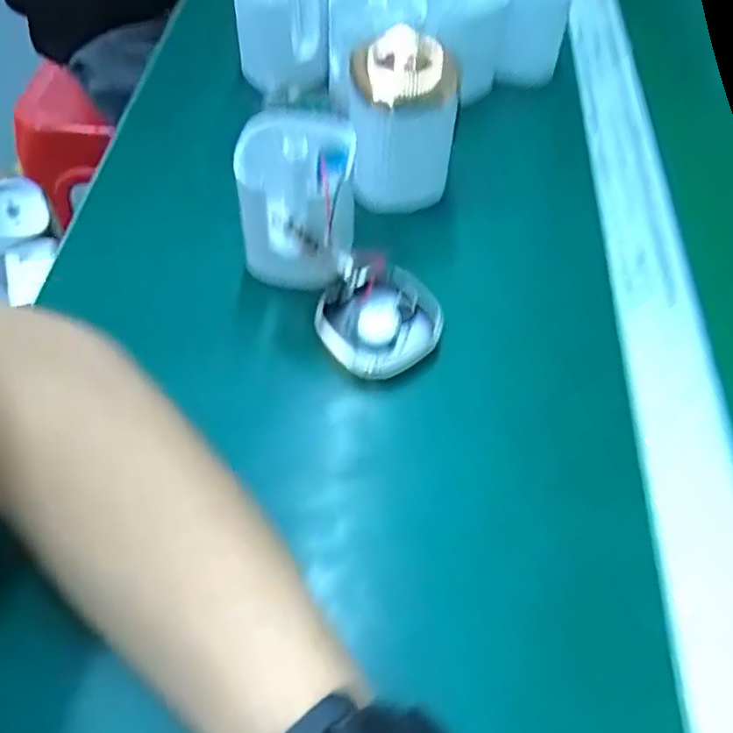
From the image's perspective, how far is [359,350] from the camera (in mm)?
334

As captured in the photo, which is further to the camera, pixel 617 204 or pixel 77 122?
pixel 77 122

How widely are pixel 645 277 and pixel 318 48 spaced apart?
25.3 centimetres

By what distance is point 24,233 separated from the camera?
68.2 cm

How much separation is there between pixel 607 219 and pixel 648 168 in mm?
57

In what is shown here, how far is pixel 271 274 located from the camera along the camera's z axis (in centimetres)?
36.7

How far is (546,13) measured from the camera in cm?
45.9

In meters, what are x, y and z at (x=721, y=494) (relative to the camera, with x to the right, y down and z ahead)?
(0.185, 0.067, 0.366)

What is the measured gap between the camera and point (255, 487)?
13.81 inches

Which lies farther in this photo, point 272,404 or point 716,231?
point 716,231

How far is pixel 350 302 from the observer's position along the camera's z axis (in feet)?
1.155

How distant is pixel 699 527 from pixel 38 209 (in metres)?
0.635

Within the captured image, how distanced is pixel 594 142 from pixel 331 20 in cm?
18.2

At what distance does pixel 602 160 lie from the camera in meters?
0.442

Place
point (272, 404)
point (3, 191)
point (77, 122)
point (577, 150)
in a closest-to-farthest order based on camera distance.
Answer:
point (272, 404), point (577, 150), point (3, 191), point (77, 122)

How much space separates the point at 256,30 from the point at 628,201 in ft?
0.875

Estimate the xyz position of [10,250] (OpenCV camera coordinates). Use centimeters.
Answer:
(-35.6, -11.6, 70.3)

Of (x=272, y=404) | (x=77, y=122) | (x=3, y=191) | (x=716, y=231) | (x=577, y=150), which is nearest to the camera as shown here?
(x=272, y=404)

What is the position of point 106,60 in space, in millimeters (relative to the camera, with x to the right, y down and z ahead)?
(-265, -313, 718)

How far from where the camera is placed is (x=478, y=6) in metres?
0.441

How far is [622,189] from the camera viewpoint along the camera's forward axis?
0.427 m

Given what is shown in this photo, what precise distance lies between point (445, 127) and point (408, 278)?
0.088m

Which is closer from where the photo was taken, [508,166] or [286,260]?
[286,260]
